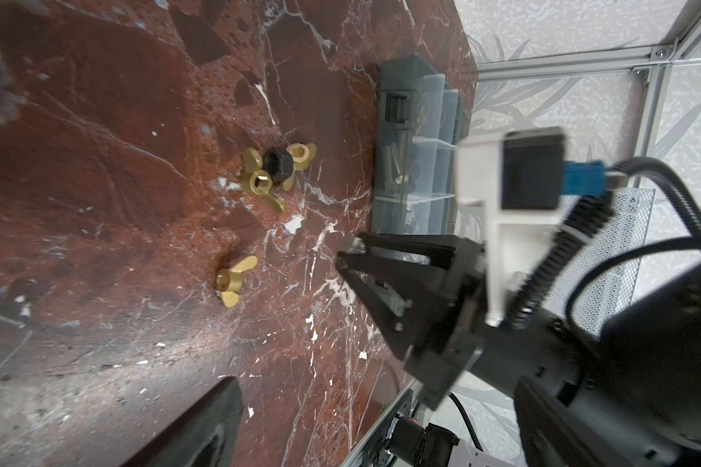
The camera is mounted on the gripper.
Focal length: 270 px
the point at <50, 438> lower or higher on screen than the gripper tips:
lower
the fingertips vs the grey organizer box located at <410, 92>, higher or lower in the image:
lower
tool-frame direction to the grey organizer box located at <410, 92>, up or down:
up
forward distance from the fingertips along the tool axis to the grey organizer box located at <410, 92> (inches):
10.4
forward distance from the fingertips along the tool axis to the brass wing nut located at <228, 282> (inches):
3.5
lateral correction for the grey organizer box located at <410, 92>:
right
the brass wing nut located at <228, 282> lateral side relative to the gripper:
left
